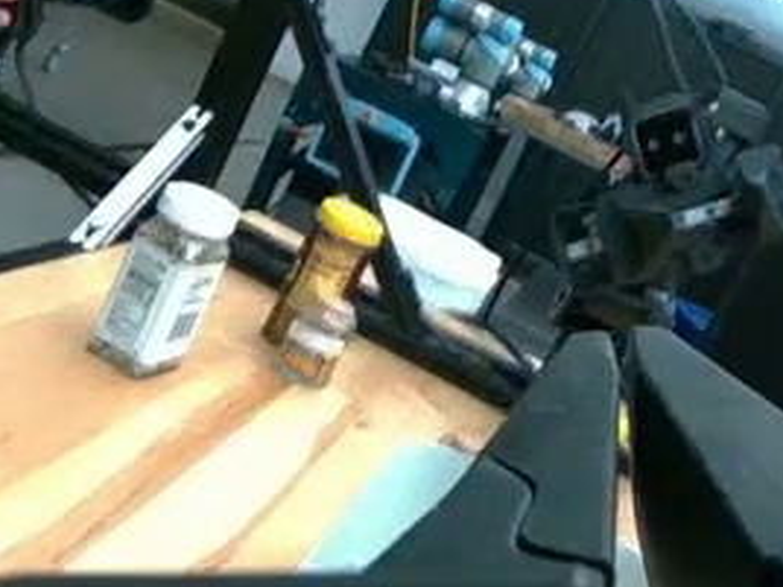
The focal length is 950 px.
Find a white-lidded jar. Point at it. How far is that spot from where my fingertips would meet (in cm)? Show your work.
Where the fingertips would meet: at (604, 366), depth ≈ 10.9 cm
White-lidded jar: at (173, 270), depth ≈ 52.8 cm
Ahead = object depth − fingertip depth = 52.8 − 10.9 = 41.9 cm
Right of the fingertips ≈ -20.0 cm
Down from the fingertips ≈ 1.8 cm
Straight-line distance = √(ahead² + right² + down²) = √(41.9² + (-20.0)² + 1.8²) = 46.5 cm
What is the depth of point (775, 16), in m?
4.89
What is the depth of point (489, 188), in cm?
284.3
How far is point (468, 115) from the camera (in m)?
2.81
